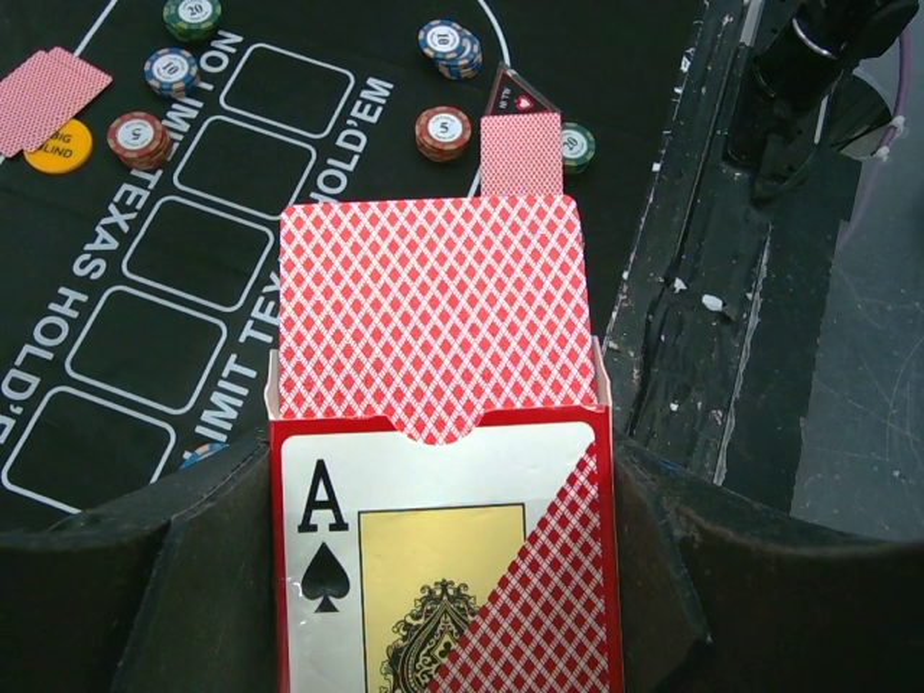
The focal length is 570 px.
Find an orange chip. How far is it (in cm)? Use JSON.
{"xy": [58, 145], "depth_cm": 42.8}
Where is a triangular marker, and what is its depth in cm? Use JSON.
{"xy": [519, 97], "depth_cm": 46.7}
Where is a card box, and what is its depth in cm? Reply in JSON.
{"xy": [435, 579], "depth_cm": 10.2}
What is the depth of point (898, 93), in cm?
50.7
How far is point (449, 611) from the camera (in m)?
0.10
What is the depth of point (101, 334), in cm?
39.1
